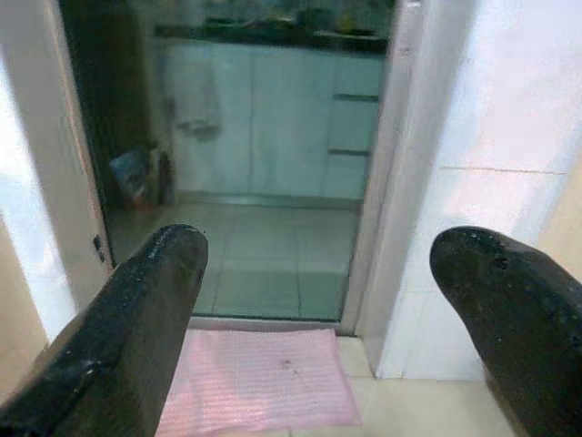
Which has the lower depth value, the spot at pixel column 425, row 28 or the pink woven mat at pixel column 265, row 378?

spot at pixel column 425, row 28

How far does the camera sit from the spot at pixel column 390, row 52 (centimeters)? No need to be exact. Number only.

75

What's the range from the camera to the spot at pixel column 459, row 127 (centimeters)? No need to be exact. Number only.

63

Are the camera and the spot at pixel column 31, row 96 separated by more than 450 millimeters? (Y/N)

Y.

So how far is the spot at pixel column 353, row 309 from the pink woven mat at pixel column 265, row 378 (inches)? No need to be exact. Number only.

11

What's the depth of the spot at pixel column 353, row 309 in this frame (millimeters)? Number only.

975

